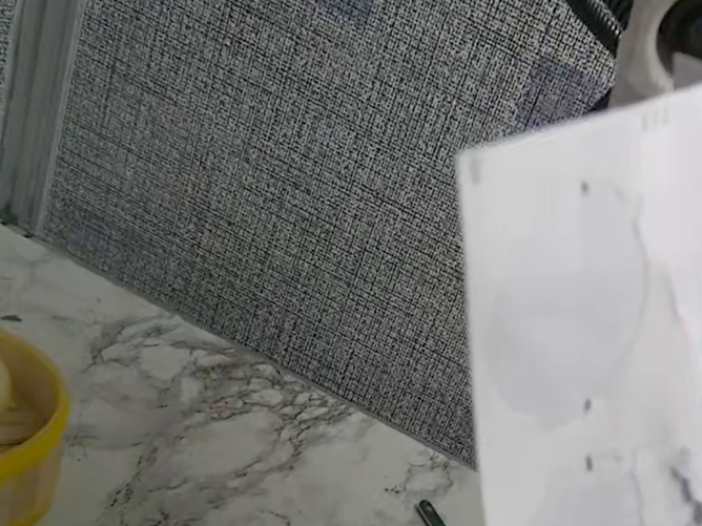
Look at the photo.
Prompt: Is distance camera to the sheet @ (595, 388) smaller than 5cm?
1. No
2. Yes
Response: 1

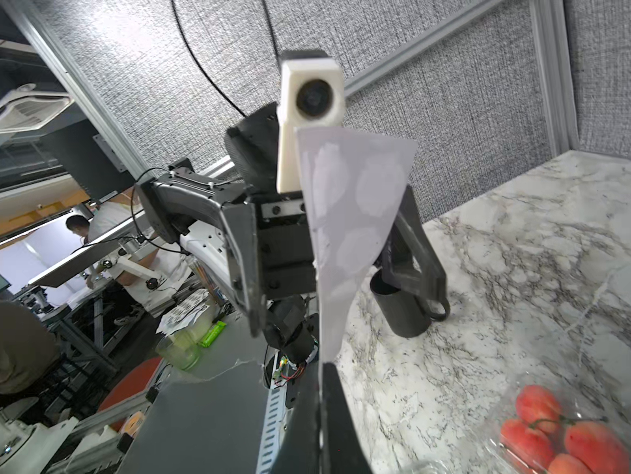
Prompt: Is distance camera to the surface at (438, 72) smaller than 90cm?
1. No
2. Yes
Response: 2

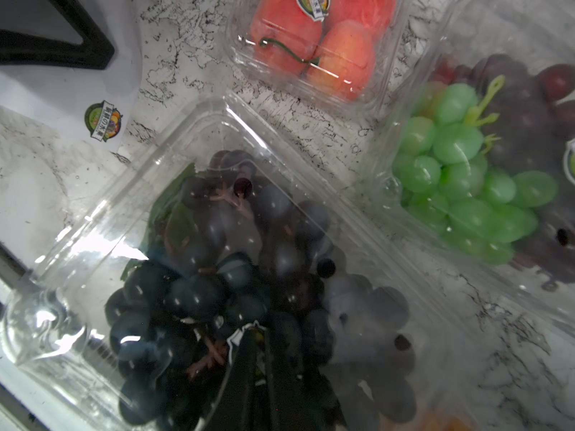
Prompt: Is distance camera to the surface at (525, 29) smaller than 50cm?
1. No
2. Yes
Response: 2

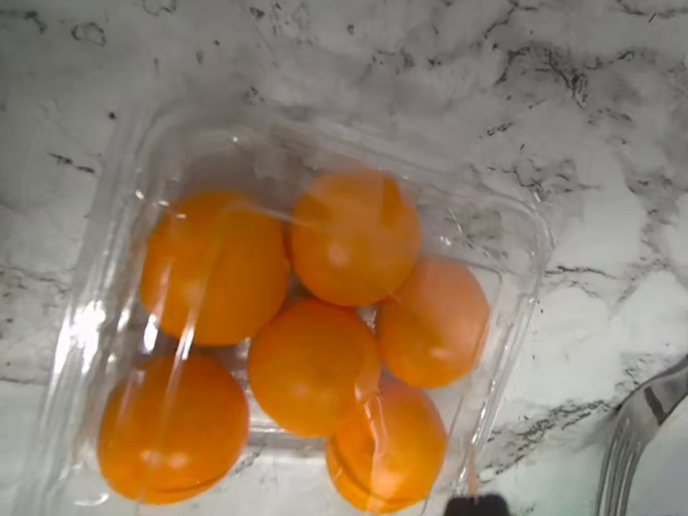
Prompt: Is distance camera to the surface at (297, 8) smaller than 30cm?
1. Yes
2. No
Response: 1

